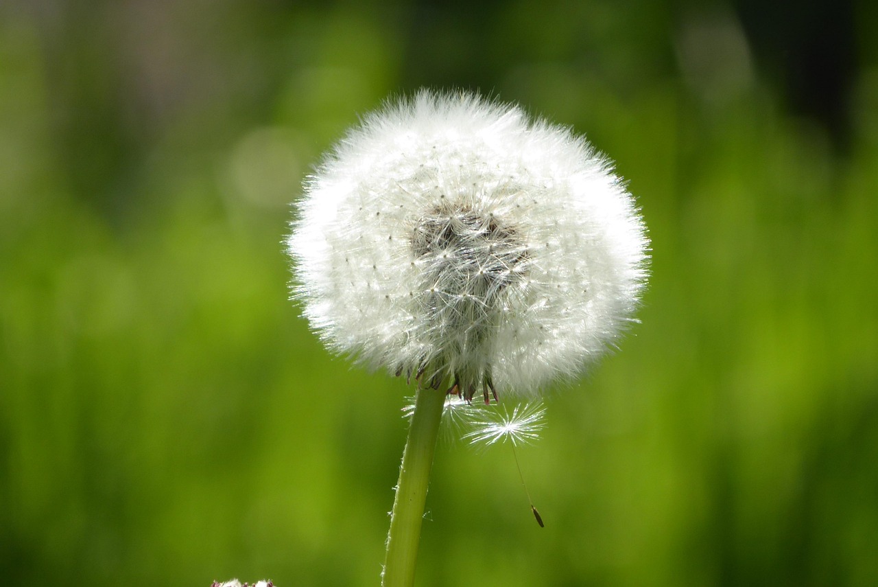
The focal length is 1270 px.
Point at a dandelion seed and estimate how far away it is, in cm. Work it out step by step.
Position in the image: (466, 247)
Endpoints: (295, 223), (645, 273)
Size in pixels = sqrt((645 - 295)^2 + (273 - 223)^2) = 354 px
Actual size ≈ 4.4 cm
Depth = focal length * actual size / size in pixels = 1270 * 4.4 / 354 = 15.8 cm
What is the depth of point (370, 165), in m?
0.165
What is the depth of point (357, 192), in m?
0.163
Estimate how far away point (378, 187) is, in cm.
16.1
